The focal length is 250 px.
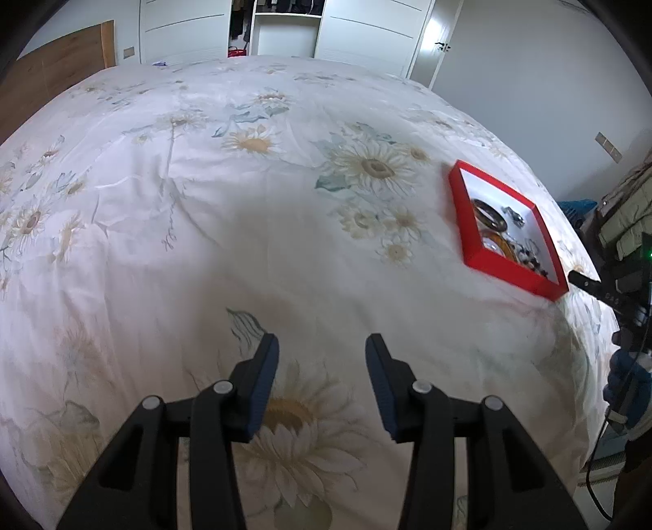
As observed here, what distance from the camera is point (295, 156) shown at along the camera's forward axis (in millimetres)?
328

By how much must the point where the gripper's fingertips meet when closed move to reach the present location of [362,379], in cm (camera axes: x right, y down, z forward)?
(3.1, 4.6, 4.9)

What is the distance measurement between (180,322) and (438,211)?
0.330m

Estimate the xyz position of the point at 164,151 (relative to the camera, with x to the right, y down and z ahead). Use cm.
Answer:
(-24.2, -18.8, 29.2)

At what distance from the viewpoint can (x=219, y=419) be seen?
0.192ft

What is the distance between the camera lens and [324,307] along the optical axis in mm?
209

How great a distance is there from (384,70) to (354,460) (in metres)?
2.367

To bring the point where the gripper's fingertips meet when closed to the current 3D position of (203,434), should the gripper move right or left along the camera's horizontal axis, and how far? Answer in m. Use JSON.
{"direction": "left", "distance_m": 0.032}

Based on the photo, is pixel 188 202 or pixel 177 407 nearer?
pixel 177 407

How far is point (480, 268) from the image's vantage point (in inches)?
10.36

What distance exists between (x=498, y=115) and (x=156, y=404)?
8.768ft

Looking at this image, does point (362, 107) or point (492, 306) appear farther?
point (362, 107)

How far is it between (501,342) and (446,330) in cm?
8.1

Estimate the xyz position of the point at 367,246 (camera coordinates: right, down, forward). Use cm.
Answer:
(4.7, -2.9, 25.7)

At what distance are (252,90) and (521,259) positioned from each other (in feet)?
2.151

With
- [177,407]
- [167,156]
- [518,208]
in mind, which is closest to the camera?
[177,407]

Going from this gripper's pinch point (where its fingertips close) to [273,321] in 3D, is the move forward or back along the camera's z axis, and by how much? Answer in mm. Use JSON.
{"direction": "forward", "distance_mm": 61}

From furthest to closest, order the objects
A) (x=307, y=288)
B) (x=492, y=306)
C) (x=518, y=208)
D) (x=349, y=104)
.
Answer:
(x=349, y=104), (x=518, y=208), (x=492, y=306), (x=307, y=288)

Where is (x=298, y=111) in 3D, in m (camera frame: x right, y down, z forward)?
(-0.044, -0.299, 0.388)

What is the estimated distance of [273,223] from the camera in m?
0.255

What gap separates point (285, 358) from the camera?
17.7cm

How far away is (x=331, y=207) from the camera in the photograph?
28.3 cm

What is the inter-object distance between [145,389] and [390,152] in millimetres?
437

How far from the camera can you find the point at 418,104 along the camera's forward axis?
608mm

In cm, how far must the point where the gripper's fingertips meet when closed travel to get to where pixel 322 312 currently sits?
7.6

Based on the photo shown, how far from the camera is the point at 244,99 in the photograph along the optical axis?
1.394 feet

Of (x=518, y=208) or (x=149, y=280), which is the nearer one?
(x=149, y=280)
